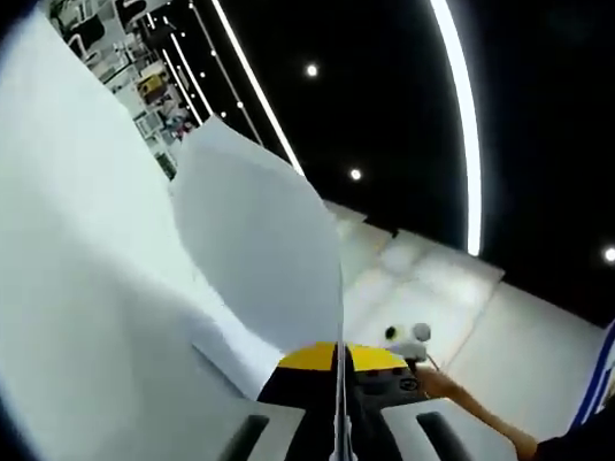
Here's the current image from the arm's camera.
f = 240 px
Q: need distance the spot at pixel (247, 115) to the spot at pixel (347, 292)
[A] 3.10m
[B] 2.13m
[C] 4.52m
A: [C] 4.52m
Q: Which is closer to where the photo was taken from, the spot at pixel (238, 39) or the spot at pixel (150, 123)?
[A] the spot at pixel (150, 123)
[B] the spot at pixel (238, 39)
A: [B] the spot at pixel (238, 39)
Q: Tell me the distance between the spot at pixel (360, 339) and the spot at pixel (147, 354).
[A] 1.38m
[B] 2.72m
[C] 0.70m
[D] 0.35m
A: [B] 2.72m
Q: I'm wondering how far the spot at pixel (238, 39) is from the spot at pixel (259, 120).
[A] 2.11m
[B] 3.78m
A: [A] 2.11m
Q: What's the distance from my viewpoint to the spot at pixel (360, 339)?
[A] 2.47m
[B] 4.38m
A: [A] 2.47m
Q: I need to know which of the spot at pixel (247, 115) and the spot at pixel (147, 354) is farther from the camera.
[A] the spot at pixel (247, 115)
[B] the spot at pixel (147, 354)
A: [A] the spot at pixel (247, 115)
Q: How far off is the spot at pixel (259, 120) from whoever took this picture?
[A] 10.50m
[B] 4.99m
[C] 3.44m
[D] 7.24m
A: [B] 4.99m
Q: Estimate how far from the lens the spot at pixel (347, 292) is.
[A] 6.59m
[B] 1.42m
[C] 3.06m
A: [C] 3.06m
